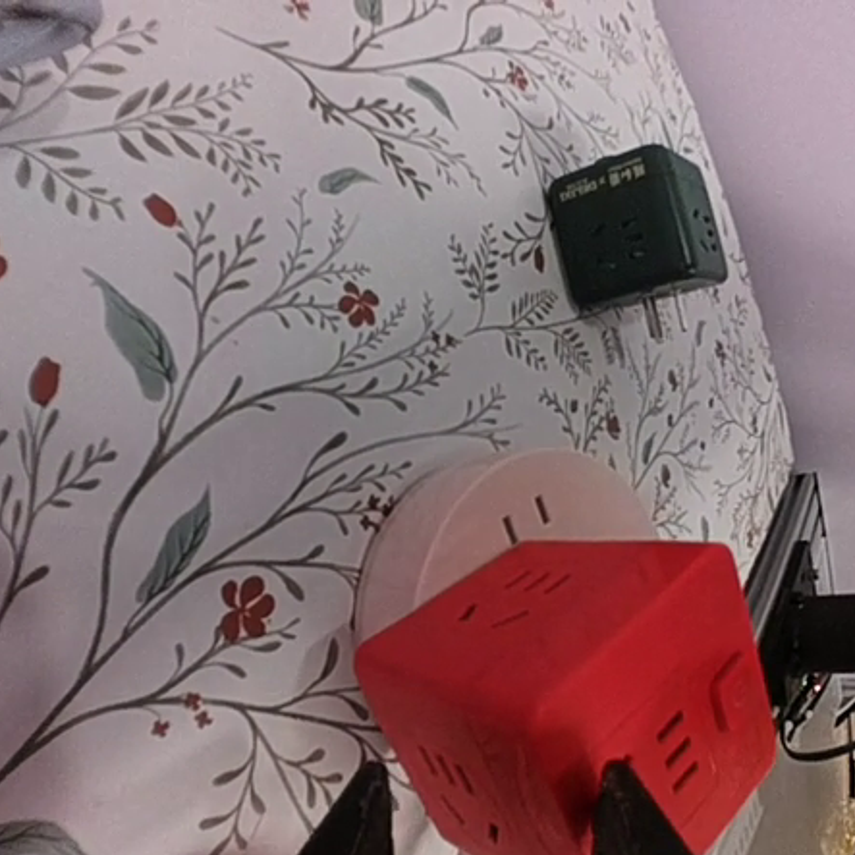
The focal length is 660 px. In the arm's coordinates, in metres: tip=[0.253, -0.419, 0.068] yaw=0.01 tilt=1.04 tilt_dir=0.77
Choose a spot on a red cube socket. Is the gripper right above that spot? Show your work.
Red cube socket: at (578, 657)
Going straight down, the gripper lands at: (493, 794)
Gap right in the image ≈ 0.008 m
Gap up in the image ≈ 0.022 m
Image right, in the arm's axes = (cos(yaw), sin(yaw)) = (cos(0.01), sin(0.01)) = (1.000, 0.010)
Image up, in the arm's axes = (-sin(yaw), cos(yaw)) = (-0.010, 1.000)
Move = gap right * image right + gap up * image up = 0.008 * (1.000, 0.010) + 0.022 * (-0.010, 1.000) = (0.008, 0.022) m
New position = tip + move = (0.253, -0.419) + (0.008, 0.022) = (0.261, -0.397) m
Length of the move = sqrt(0.008^2 + 0.022^2) = 0.023 m
Lined up (within 0.02 m)? 0.023 >= 0.02, so no
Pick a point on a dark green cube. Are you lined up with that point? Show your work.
Dark green cube: at (637, 236)
Going straight down, the gripper lands at: (493, 794)
Gap right in the image ≈ 0.132 m
Gap up in the image ≈ 0.168 m
Image right, in the arm's axes = (cos(yaw), sin(yaw)) = (cos(0.01), sin(0.01)) = (1.000, 0.010)
Image up, in the arm's axes = (-sin(yaw), cos(yaw)) = (-0.010, 1.000)
Move = gap right * image right + gap up * image up = 0.132 * (1.000, 0.010) + 0.168 * (-0.010, 1.000) = (0.130, 0.169) m
New position = tip + move = (0.253, -0.419) + (0.130, 0.169) = (0.383, -0.250) m
Length of the move = sqrt(0.130^2 + 0.169^2) = 0.213 m
Lined up (within 0.02 m)? 0.213 >= 0.02, so no
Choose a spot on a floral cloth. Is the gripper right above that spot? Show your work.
Floral cloth: at (220, 278)
Going straight down, the gripper lands at: (493, 794)
Gap right in the image ≈ -0.017 m
Gap up in the image ≈ 0.103 m
Image right, in the arm's axes = (cos(yaw), sin(yaw)) = (cos(0.01), sin(0.01)) = (1.000, 0.010)
Image up, in the arm's axes = (-sin(yaw), cos(yaw)) = (-0.010, 1.000)
Move = gap right * image right + gap up * image up = -0.017 * (1.000, 0.010) + 0.103 * (-0.010, 1.000) = (-0.018, 0.103) m
New position = tip + move = (0.253, -0.419) + (-0.018, 0.103) = (0.235, -0.316) m
Length of the move = sqrt((-0.018)^2 + 0.103^2) = 0.105 m
Lined up (within 0.02 m)? 0.105 >= 0.02, so no
